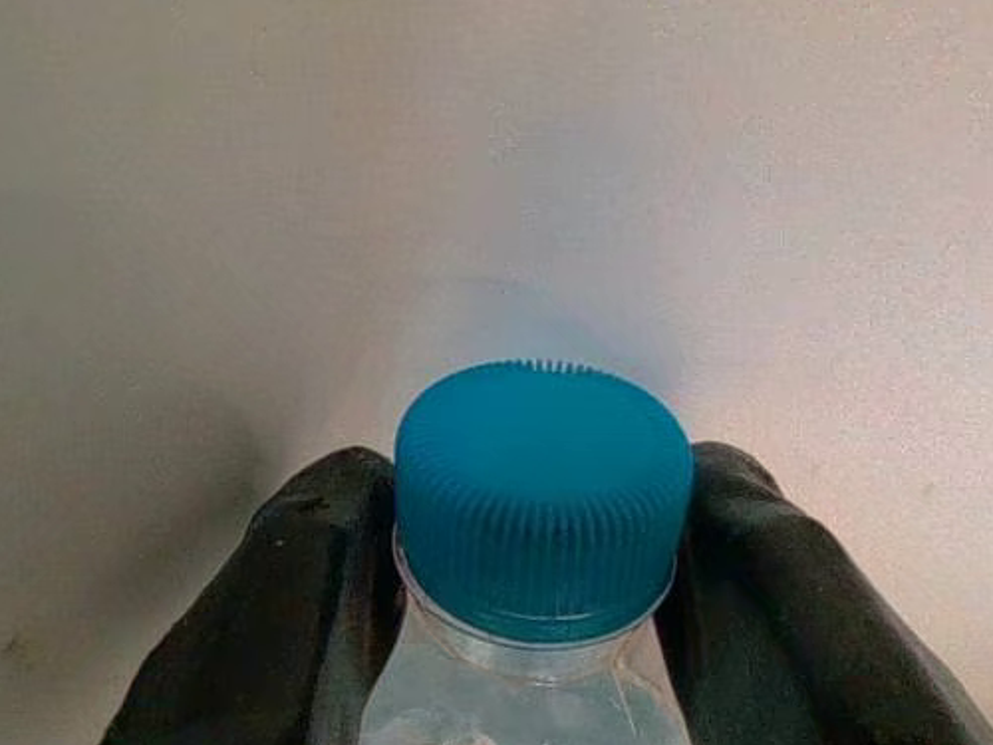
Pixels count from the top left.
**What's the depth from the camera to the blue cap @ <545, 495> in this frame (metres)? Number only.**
0.075

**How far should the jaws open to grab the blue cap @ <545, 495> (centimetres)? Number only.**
3.0

